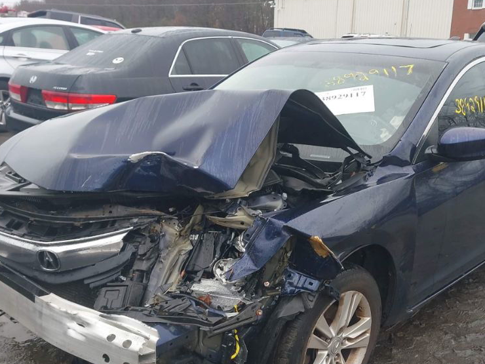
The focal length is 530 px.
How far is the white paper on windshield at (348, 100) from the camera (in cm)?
314.3
